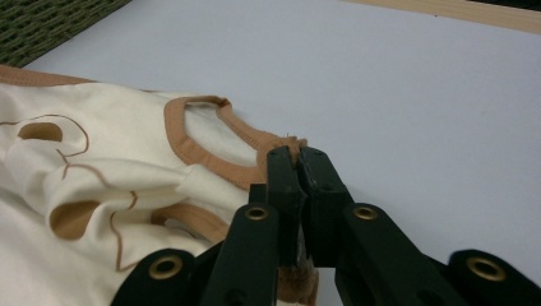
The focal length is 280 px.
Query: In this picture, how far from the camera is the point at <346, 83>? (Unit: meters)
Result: 0.245 meters
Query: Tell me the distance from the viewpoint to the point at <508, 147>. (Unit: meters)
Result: 0.193 meters
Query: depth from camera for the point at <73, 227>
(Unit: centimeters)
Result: 11.3 centimeters
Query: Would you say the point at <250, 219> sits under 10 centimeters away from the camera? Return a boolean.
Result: true
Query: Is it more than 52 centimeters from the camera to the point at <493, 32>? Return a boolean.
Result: false
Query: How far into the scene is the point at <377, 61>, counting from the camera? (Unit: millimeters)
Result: 258 millimeters
